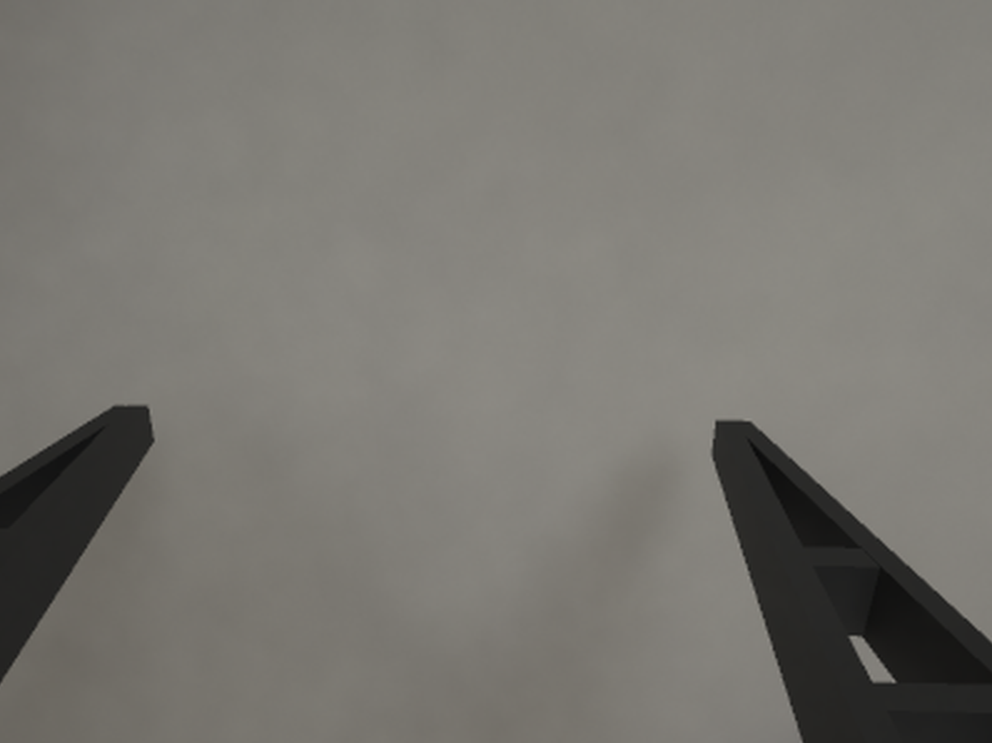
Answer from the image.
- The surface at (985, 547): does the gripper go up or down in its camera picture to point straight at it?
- Down.
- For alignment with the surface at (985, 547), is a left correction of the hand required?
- No.
